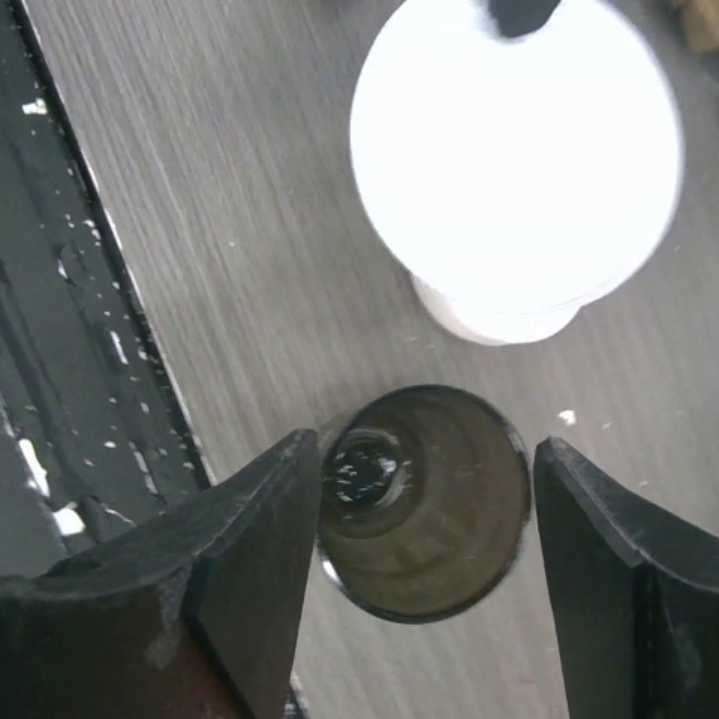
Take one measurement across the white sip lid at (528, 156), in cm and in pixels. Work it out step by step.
True span ≈ 9.2 cm
Edge pixels: (352, 156), (682, 156)
Apparent span = 682 − 352 = 330 px
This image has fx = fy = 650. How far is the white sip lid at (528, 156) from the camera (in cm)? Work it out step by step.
Distance = focal length × true span ÷ apparent span = 650 × 9.2 ÷ 330 = 18.1 cm
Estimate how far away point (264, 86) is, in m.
0.313
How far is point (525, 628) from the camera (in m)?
0.363
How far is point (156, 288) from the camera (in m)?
0.294
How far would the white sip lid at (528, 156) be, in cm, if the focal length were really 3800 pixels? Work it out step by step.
Distance = focal length × true span ÷ apparent span = 3800 × 9.2 ÷ 330 = 105.9 cm
